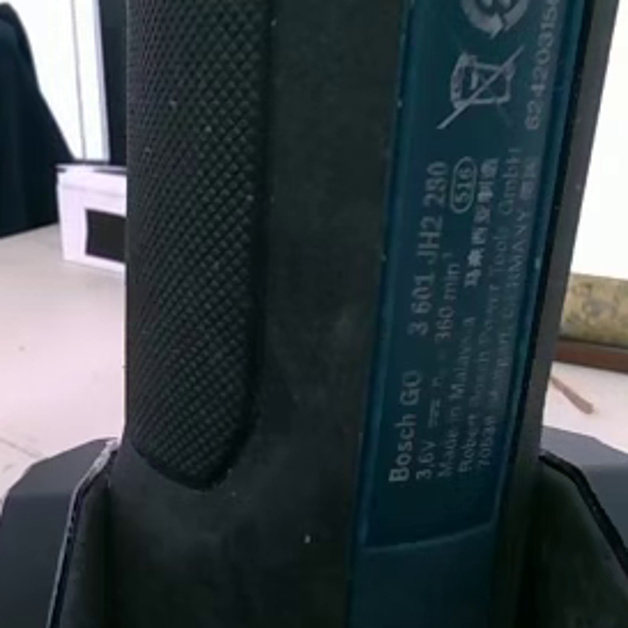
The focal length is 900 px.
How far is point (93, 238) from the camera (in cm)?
73.7
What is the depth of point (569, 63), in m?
0.062
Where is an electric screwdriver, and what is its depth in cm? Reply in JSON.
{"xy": [362, 146], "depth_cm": 5.9}
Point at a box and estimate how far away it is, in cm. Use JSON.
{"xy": [90, 189], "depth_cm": 71.8}
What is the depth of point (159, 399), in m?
0.073
